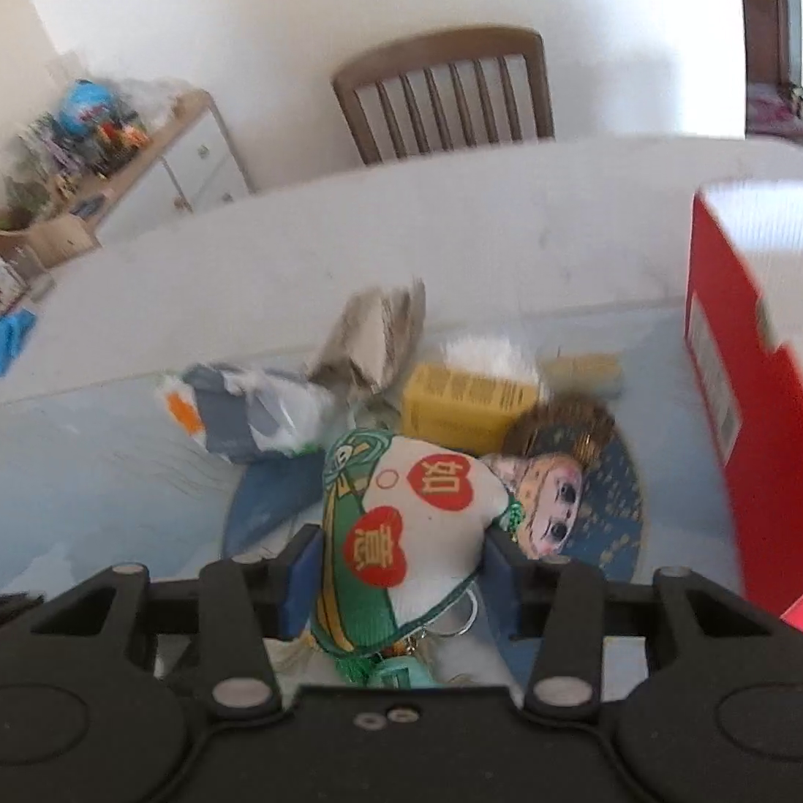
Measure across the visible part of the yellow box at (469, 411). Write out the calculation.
Physical size: about 6.0 cm
Edges: (402, 398), (513, 421)
Size in the image = sqrt((513 - 402)^2 + (421 - 398)^2) = 113 px
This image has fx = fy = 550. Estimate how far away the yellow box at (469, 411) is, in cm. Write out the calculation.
Distance from the camera = focal length * physical size / size in the image = 550 * 6.0 / 113 = 29.2 cm
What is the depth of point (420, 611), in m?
0.132
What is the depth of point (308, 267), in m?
0.495
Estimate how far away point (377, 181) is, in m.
0.576
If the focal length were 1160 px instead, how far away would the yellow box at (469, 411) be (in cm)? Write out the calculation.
Distance from the camera = focal length * physical size / size in the image = 1160 * 6.0 / 113 = 61.6 cm
